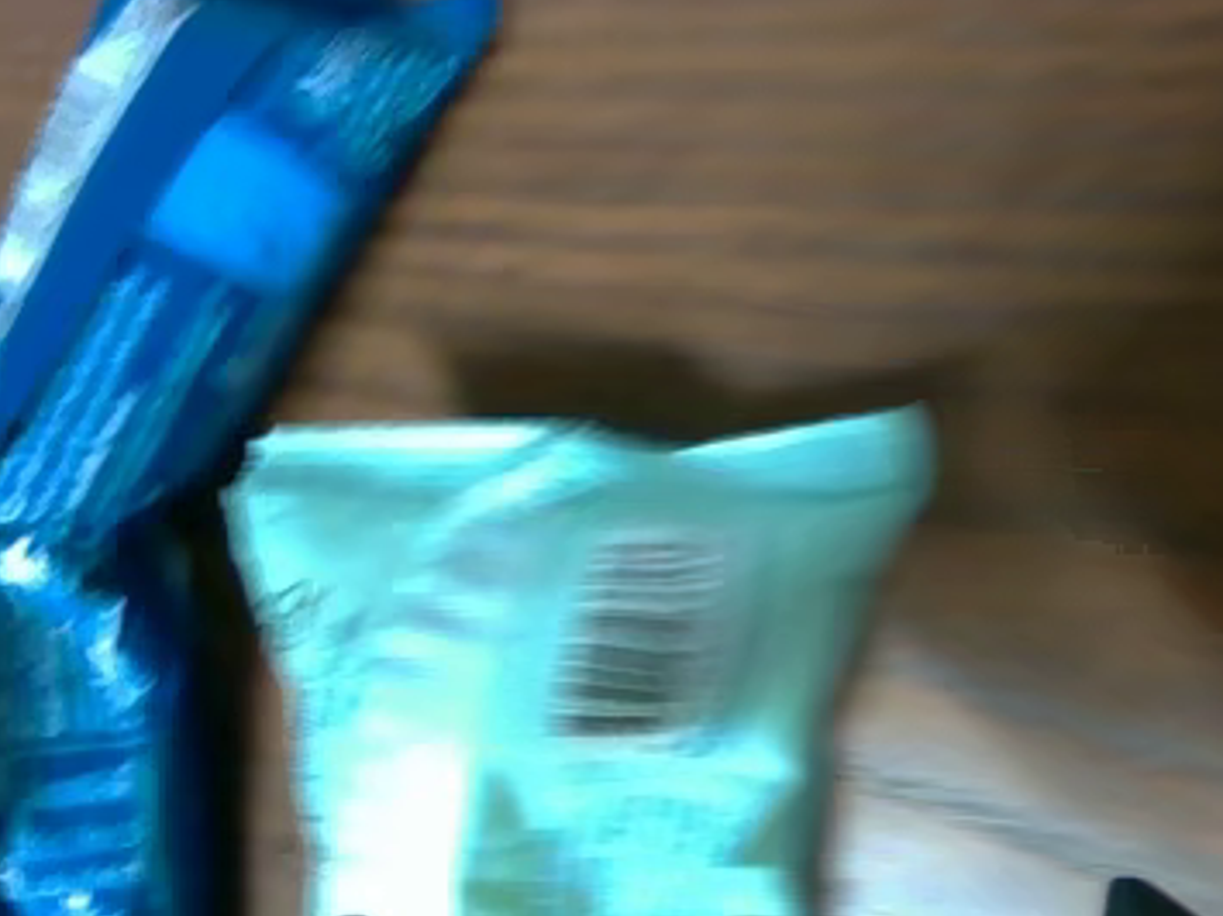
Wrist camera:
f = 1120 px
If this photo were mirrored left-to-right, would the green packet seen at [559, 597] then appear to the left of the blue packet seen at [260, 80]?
yes
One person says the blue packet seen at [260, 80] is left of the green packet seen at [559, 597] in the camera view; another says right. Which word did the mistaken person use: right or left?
right
